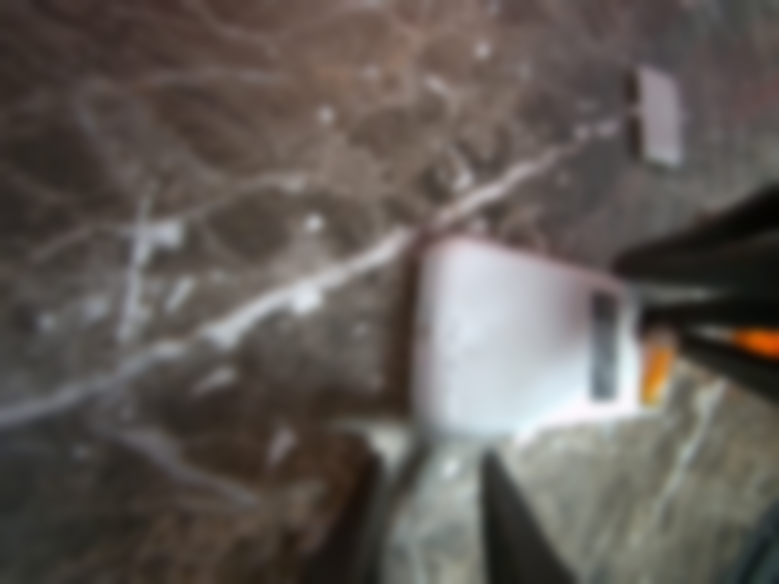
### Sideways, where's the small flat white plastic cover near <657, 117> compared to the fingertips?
right 12.8 centimeters

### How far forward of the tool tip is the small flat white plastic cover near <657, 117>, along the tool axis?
roughly 13.6 centimeters

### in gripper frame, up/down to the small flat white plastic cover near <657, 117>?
up 8.3 centimeters

